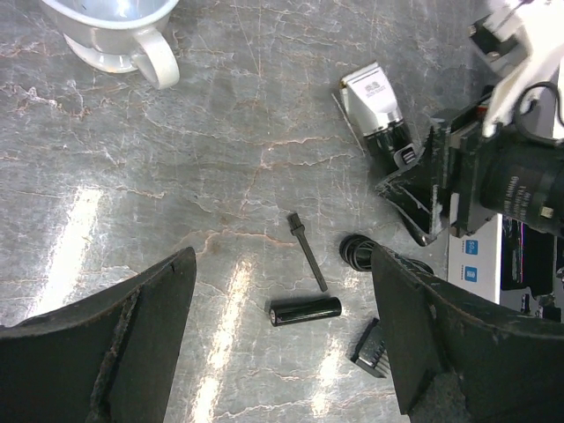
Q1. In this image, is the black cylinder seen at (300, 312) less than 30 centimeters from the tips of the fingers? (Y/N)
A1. Y.

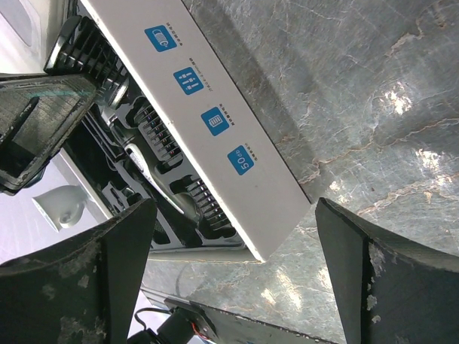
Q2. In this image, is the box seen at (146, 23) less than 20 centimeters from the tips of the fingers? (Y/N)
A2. Y.

